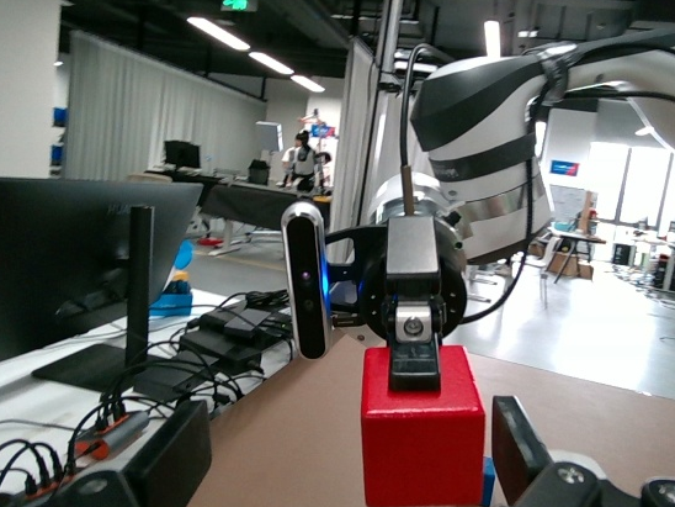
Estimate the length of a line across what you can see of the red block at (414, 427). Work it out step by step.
True size ≈ 6.7 cm
Edge pixels: (361, 428), (484, 426)
Size in pixels = sqrt((484 - 361)^2 + (428 - 426)^2) = 123 px
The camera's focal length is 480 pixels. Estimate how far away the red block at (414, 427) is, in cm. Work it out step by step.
Distance from the camera = focal length * true size / size in pixels = 480 * 6.7 / 123 = 26.1 cm
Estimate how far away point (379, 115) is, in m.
1.354
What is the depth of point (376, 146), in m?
1.366
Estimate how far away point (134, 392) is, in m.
0.859
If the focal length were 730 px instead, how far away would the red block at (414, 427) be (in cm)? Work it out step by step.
Distance from the camera = focal length * true size / size in pixels = 730 * 6.7 / 123 = 39.8 cm
